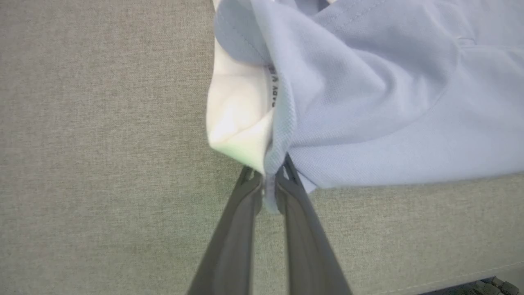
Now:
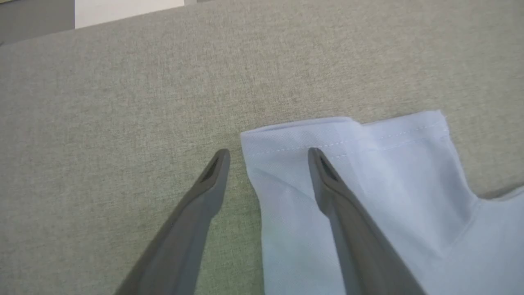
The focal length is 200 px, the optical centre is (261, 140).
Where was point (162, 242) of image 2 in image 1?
on the gripper
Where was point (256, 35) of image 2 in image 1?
out of view
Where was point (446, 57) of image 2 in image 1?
out of view
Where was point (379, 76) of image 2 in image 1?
out of view
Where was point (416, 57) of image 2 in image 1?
out of view
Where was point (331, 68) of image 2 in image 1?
out of view
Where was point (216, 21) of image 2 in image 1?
out of view
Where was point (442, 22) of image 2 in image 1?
out of view
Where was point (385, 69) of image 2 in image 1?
out of view
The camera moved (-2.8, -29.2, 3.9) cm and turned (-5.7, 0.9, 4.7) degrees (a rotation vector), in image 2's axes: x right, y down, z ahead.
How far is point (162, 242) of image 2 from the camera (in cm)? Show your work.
Match in image 1: it moves with the camera, so can't triangulate
Depth by eye ≈ 5.9 cm
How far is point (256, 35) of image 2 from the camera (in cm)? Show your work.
Match in image 1: out of view, so can't triangulate
Depth by eye ≈ 12.9 cm
